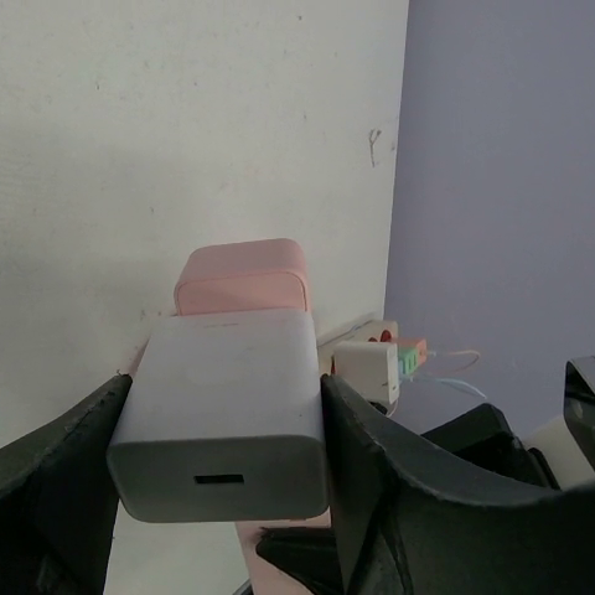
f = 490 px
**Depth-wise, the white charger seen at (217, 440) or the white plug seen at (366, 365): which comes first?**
The white charger

